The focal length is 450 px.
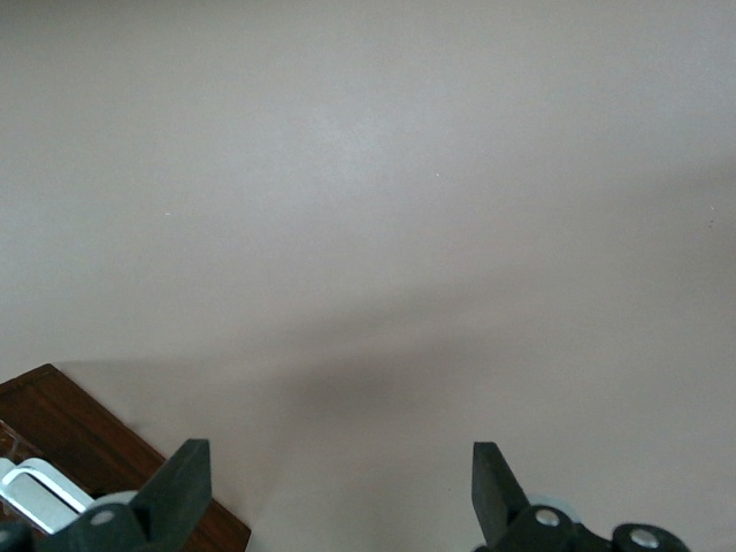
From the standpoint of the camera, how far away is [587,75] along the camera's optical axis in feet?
1.726

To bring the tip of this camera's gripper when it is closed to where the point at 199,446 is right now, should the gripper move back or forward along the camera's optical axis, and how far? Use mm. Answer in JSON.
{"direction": "back", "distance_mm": 20}

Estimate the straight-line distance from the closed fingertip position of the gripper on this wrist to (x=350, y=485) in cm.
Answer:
51.6

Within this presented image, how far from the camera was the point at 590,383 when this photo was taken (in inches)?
23.73

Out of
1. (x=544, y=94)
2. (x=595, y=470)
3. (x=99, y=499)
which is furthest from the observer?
(x=595, y=470)

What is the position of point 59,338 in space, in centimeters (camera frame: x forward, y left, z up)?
(57.5, 40.5, -7.3)

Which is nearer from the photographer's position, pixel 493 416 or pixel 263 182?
pixel 263 182

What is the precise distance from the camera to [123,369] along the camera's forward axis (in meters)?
0.586

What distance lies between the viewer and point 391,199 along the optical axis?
0.550 m

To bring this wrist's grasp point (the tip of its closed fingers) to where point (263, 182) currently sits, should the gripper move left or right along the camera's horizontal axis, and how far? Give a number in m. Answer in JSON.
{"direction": "left", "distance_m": 0.119}

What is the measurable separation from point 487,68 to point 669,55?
0.217 meters

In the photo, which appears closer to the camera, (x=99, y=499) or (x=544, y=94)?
(x=99, y=499)

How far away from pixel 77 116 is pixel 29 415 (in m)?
0.347

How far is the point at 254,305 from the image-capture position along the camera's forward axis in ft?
1.877

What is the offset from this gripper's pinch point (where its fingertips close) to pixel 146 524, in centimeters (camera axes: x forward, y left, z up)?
(-5.5, 4.3, -0.7)

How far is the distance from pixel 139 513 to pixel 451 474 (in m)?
0.580

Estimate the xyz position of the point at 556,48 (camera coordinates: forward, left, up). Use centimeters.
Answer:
(52.0, -21.7, 27.4)

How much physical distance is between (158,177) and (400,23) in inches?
13.40

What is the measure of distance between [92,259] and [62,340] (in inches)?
4.67

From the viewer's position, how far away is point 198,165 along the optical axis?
1.763ft

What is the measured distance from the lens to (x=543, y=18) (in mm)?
513

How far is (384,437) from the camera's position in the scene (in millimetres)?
611

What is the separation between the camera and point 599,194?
55.4cm

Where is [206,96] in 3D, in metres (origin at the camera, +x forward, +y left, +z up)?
(0.522, 0.194, 0.220)

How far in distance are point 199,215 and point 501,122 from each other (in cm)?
38.5

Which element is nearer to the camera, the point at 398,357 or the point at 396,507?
the point at 398,357

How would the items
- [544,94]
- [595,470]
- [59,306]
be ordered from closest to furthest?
[544,94] → [59,306] → [595,470]
